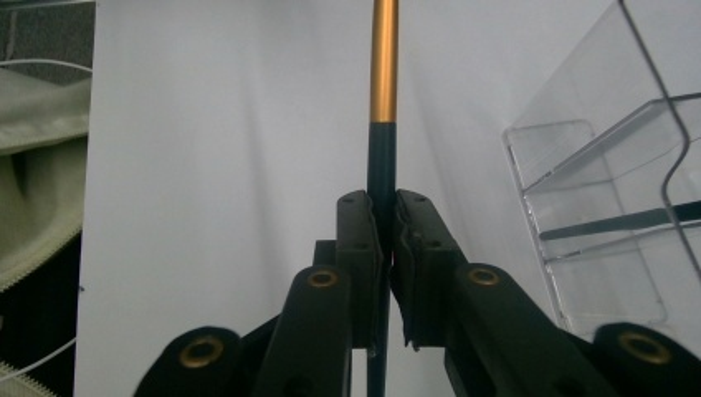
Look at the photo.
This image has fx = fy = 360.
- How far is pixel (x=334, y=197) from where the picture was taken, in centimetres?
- 21 cm.
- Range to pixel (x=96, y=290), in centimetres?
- 19 cm.
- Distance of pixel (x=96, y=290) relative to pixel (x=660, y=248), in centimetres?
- 25 cm.
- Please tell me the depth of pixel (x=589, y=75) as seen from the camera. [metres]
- 0.15 m.
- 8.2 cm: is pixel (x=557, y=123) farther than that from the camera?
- Yes.
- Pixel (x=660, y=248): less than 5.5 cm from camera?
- No.
